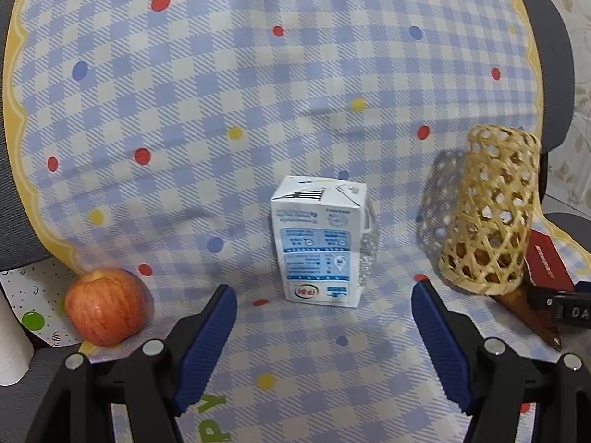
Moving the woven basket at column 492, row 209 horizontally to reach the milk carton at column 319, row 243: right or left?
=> left
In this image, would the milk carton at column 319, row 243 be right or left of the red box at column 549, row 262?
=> left
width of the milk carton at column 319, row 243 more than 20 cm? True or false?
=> false
